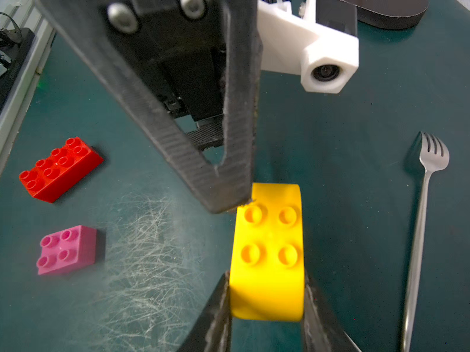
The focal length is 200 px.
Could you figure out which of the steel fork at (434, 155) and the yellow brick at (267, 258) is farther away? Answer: The steel fork.
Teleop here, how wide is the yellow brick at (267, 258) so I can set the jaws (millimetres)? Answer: ~31 mm.
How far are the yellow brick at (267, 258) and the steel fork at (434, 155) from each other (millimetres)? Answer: ~232 mm.
